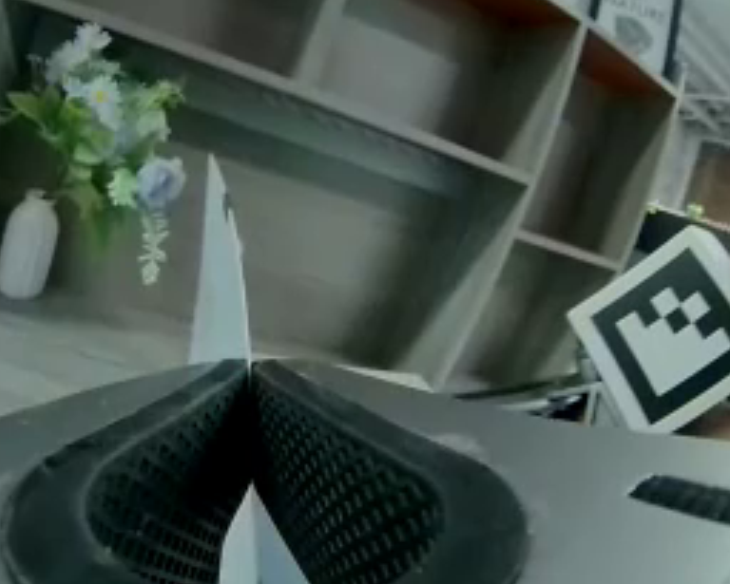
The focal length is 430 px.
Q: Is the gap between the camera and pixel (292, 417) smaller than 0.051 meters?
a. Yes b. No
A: b
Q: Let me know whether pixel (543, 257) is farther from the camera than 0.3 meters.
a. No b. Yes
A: b
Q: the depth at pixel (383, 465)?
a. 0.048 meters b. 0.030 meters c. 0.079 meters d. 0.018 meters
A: c
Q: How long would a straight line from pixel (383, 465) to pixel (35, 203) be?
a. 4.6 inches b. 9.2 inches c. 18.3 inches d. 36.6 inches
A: c
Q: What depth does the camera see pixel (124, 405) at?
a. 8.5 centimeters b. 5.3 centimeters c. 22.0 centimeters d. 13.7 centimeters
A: a
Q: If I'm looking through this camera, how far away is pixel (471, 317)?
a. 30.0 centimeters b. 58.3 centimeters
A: b
